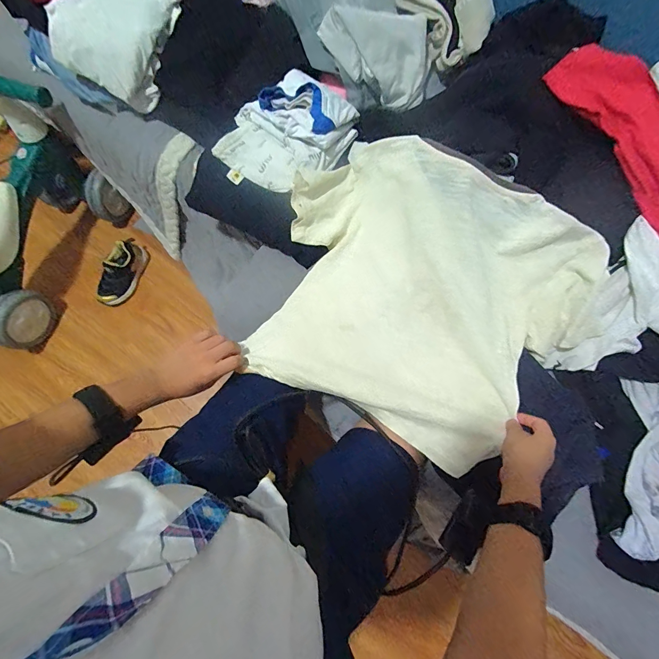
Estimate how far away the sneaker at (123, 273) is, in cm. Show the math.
Opposite edges: (135, 240), (105, 305)
Real size parallel to the image plane ≈ 19.5 cm
Size in pixels = √((135 − 105)² + (305 − 240)²) = 72 px
Focal length ≈ 350 px
Depth = focal length × real size / size in pixels = 350 × 19.5 / 72 = 94.8 cm
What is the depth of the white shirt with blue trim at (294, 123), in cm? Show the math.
Opposite edges: (314, 79), (235, 184)
Real size parallel to the image plane ≈ 21.1 cm
Size in pixels = √((314 − 235)² + (184 − 79)²) = 131 px
Depth = focal length × real size / size in pixels = 350 × 21.1 / 131 = 56.4 cm
